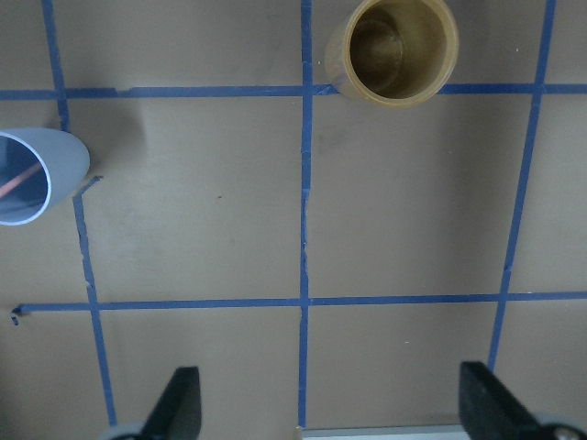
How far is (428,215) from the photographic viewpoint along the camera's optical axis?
1.559ft

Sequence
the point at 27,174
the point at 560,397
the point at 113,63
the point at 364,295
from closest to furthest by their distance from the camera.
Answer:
the point at 27,174
the point at 113,63
the point at 364,295
the point at 560,397

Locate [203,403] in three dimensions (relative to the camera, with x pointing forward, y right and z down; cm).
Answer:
(54.3, -11.7, 23.4)

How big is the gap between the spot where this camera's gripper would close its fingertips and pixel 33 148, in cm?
30.5

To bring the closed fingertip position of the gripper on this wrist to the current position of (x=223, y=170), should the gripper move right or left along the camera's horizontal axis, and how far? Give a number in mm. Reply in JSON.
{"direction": "left", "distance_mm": 88}

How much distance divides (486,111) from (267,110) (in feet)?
0.744

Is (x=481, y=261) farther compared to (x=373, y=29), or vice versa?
(x=481, y=261)

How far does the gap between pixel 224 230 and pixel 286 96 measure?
0.520 ft

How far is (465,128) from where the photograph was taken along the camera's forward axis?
0.446 metres

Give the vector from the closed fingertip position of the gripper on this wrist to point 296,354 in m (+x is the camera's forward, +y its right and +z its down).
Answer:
(0.365, -0.010, 0.108)

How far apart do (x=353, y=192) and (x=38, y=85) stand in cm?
33.6

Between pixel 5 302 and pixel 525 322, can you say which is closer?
pixel 5 302

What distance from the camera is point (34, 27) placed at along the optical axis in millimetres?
402

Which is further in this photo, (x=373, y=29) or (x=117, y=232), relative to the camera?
(x=117, y=232)

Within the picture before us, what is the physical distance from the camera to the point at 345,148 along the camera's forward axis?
0.449 m

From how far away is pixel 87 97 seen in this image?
16.70 inches

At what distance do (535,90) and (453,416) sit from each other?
0.416 metres

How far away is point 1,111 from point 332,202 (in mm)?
350

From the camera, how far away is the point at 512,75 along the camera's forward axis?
16.97 inches

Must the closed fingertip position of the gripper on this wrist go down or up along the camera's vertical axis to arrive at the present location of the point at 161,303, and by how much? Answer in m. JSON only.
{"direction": "down", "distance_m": 0.040}

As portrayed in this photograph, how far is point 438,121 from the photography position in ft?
1.454

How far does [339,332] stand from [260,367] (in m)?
0.108

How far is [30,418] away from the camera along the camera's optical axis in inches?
21.31

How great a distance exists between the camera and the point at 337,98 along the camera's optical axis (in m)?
0.433

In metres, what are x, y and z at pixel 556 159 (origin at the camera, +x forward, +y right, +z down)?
(0.460, 0.282, -0.065)

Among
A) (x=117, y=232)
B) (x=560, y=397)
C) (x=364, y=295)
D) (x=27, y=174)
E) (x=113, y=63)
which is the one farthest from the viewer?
(x=560, y=397)

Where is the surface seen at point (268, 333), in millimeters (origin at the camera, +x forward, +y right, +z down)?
(514, -33, 136)
